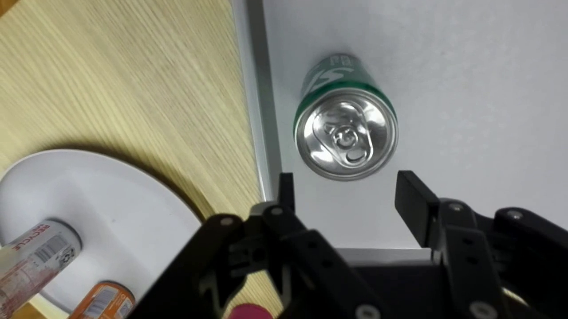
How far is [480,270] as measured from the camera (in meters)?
0.08

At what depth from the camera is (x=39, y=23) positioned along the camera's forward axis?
27.7 centimetres

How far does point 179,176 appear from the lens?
1.069 feet

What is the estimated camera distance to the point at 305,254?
88 millimetres

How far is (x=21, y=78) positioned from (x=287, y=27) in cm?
25.4

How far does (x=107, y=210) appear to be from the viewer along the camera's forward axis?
35.2 cm

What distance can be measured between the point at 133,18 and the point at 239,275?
0.792 feet

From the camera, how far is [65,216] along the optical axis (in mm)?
363

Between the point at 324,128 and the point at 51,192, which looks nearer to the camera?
the point at 324,128

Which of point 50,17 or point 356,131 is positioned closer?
point 356,131

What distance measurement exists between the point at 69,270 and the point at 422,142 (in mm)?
430

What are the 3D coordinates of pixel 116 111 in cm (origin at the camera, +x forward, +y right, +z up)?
(30.4, -16.0, 4.2)

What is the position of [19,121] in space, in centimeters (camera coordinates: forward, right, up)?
(32.2, -26.6, 3.4)

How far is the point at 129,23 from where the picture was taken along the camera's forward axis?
0.27 metres

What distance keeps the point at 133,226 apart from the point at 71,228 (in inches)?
3.00

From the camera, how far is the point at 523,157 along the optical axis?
0.27 metres

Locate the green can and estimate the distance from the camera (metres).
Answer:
[346,132], 0.170 metres
